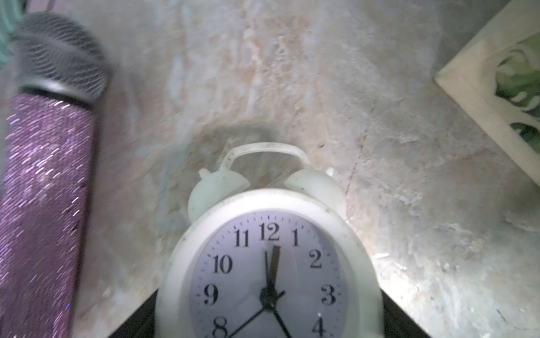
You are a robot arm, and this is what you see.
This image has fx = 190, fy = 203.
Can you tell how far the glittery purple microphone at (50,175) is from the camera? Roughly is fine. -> 0.13 metres
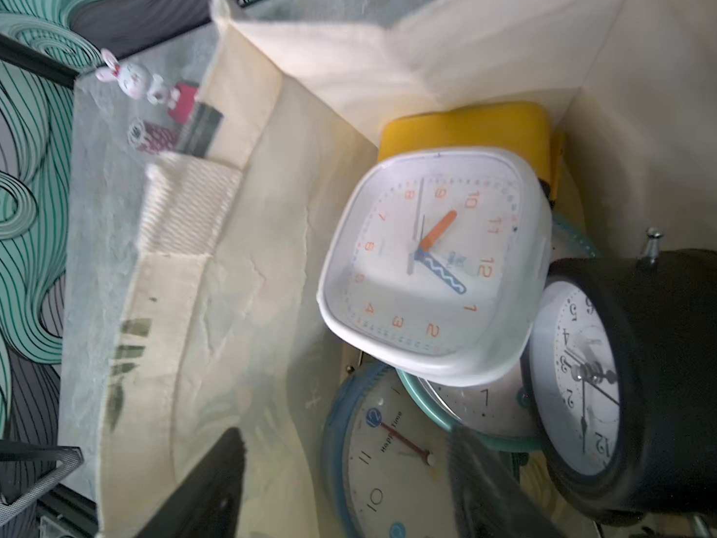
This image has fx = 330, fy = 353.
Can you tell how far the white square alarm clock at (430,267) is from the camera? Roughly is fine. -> 0.15 metres
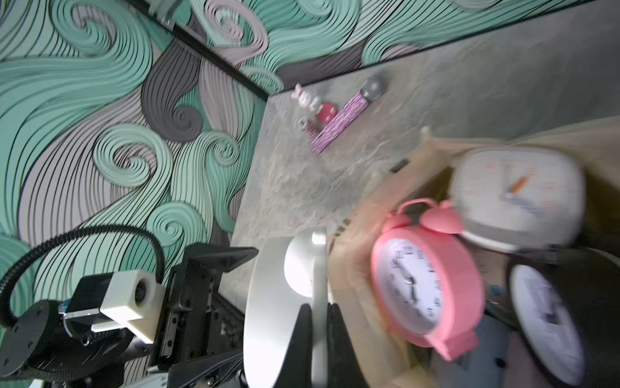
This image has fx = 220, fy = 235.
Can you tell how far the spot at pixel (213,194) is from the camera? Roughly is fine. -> 0.79 metres
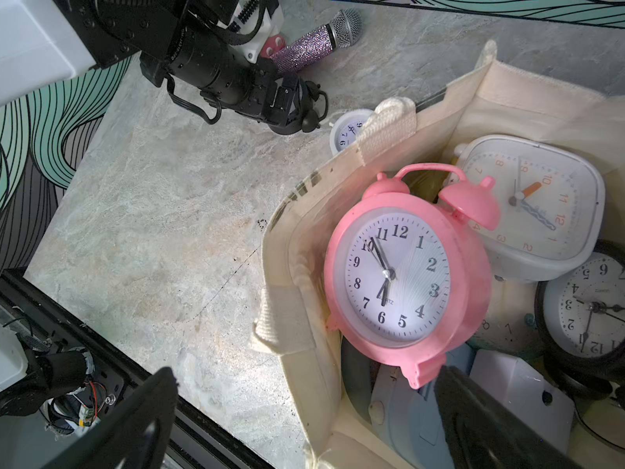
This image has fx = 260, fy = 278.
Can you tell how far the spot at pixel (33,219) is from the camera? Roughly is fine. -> 0.57 metres
